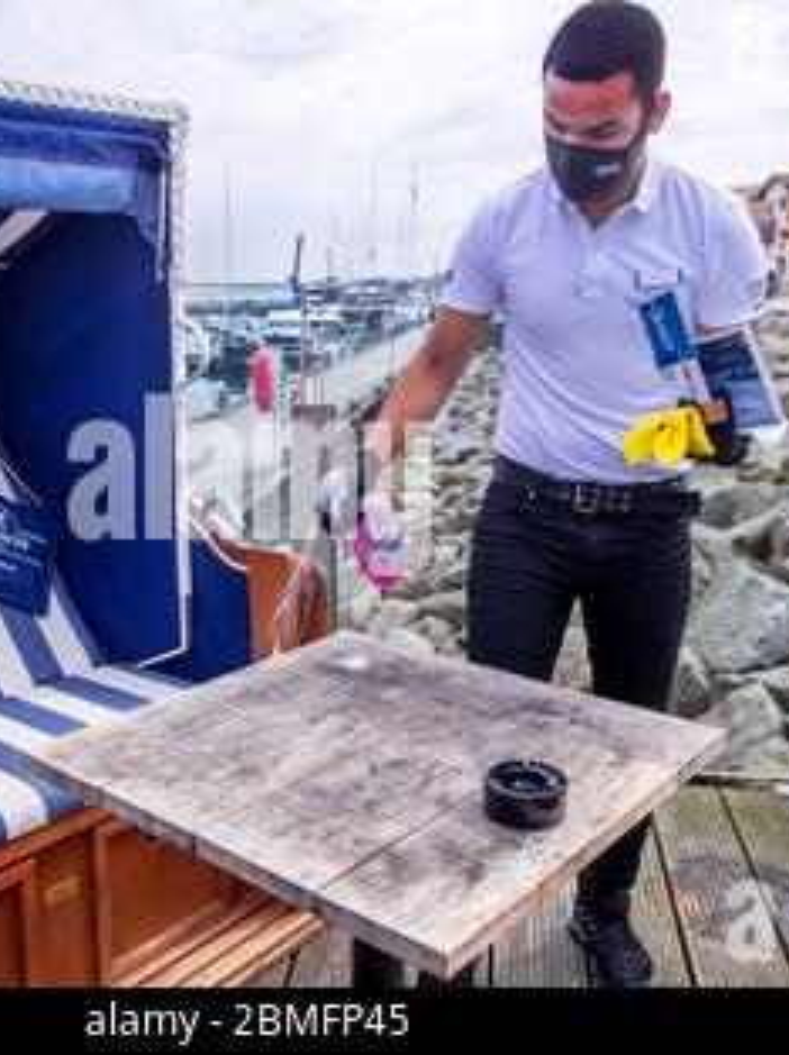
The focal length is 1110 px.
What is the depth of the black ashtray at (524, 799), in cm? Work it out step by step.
Edge pixels: (482, 795), (566, 795)
Actual span ≈ 11.5 cm
Span in the image = 566 - 482 = 84 px
Distance from the camera = focal length * actual span / span in the image = 1110 * 11.5 / 84 = 152.0 cm
